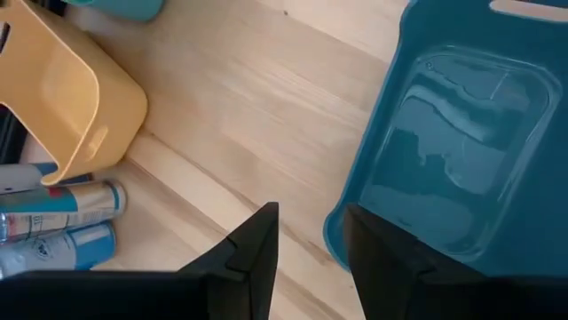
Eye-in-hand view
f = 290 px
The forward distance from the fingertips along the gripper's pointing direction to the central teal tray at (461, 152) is 0.136 m.
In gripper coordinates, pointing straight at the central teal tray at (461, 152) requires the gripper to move down.
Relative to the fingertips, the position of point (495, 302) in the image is lower.
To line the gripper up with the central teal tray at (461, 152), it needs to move 0.140 m right.
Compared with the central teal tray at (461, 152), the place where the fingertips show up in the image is lower.
